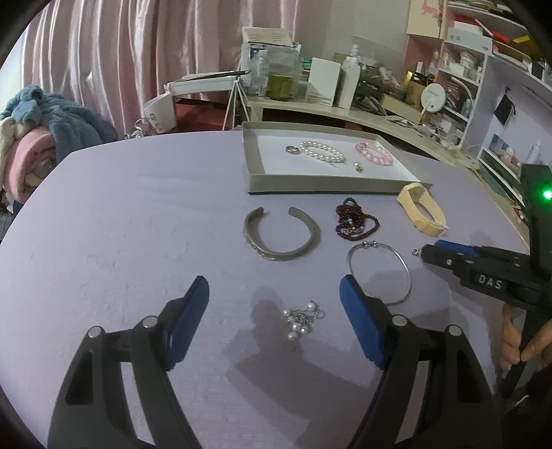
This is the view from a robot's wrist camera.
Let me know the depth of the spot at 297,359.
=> 12.4 cm
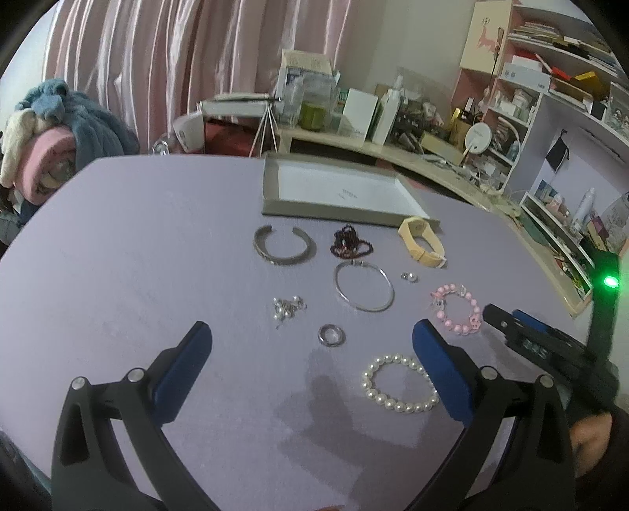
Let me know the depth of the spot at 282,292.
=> 23.6 cm
